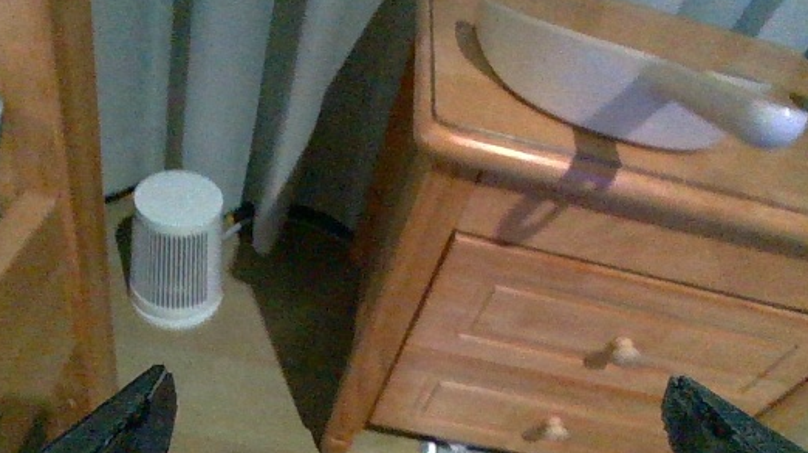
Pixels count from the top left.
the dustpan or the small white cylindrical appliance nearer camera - The dustpan.
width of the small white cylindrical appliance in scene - 4.5 inches.
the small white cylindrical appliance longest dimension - 8.5 inches.
